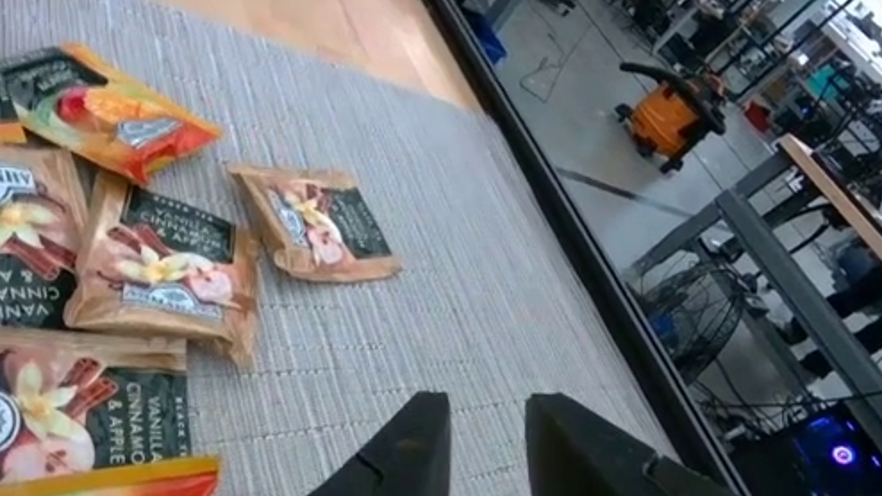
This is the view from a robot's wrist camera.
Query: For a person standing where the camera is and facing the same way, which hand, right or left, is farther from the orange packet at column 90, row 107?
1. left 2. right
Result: 2
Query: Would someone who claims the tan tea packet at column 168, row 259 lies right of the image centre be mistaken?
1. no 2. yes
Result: 2
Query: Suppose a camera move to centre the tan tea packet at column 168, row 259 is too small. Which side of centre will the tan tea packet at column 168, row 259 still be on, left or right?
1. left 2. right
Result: 1
